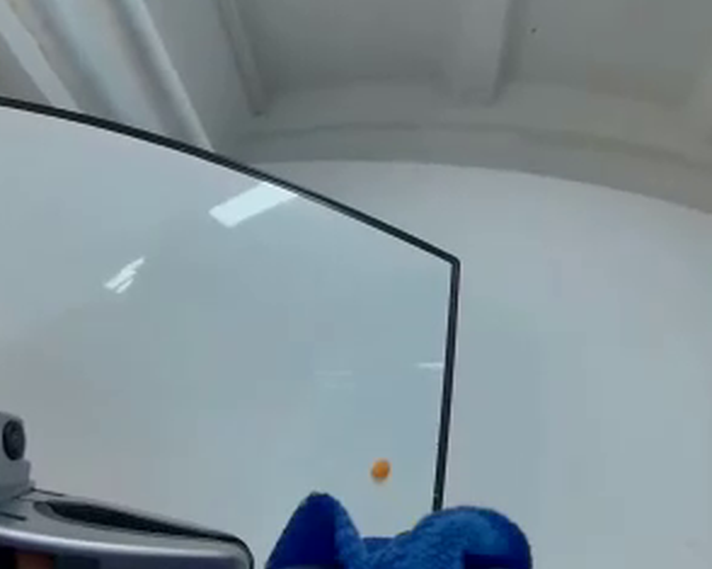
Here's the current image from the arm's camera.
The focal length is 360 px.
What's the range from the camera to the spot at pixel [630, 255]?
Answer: 1251 millimeters.
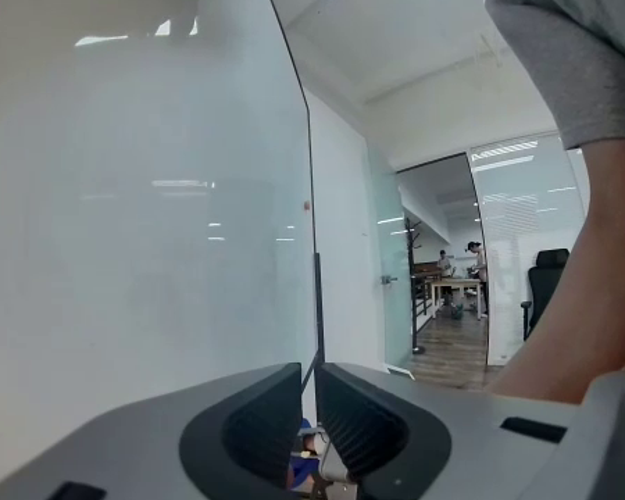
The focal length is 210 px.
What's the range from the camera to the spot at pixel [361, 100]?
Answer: 2613 millimeters.
